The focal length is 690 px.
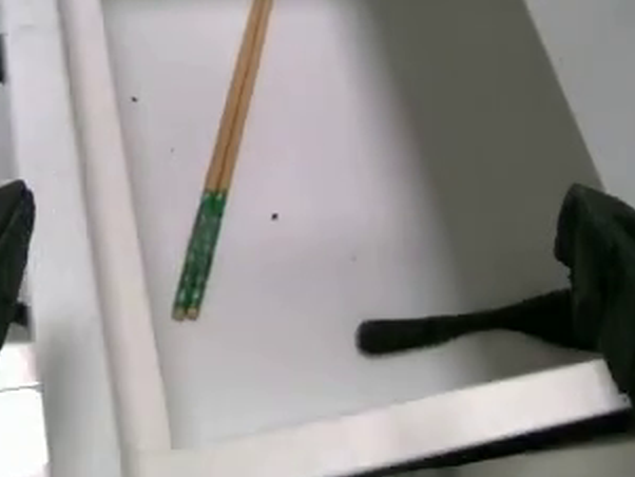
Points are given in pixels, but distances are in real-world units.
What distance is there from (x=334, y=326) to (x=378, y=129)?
125 mm

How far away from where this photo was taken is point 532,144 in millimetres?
445

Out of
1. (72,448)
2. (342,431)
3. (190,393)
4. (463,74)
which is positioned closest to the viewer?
(72,448)

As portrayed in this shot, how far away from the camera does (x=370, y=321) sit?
376mm

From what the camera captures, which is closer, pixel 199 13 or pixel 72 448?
pixel 72 448

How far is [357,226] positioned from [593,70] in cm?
18.7

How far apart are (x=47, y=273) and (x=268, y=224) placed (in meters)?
0.203

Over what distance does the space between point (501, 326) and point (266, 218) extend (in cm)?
14.1

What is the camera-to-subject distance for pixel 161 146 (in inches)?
14.82

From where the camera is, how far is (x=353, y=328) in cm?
37.4

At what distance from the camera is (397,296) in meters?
0.386

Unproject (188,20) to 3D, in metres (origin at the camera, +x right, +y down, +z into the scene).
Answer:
(-0.079, -0.132, 0.403)

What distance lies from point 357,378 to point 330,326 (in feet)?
0.101

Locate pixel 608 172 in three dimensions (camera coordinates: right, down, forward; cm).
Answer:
(9.0, -2.1, 22.3)

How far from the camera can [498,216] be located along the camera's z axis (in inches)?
16.59

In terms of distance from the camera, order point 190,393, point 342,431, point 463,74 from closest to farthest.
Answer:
point 342,431 → point 190,393 → point 463,74

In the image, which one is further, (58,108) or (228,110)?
(228,110)

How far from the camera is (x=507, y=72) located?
45.9 centimetres

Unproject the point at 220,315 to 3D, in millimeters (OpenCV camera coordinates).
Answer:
(-52, 40, 356)

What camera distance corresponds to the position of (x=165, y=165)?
1.226 ft

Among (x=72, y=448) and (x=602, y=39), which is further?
(x=602, y=39)

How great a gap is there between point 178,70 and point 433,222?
0.173 metres

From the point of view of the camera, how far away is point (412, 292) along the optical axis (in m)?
0.390
